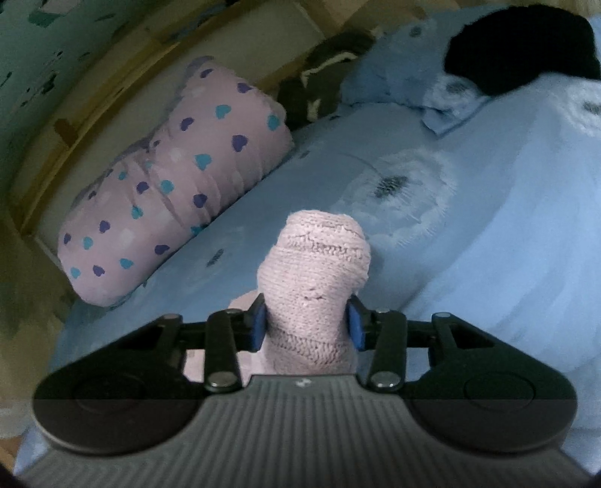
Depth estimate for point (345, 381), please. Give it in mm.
57 millimetres.
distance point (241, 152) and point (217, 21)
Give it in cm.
78.2 centimetres.
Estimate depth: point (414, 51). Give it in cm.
55.3 centimetres.
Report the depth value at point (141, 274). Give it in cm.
74.9 centimetres.
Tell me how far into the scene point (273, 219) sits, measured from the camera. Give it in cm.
51.9 centimetres.
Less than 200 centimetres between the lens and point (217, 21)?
Yes.
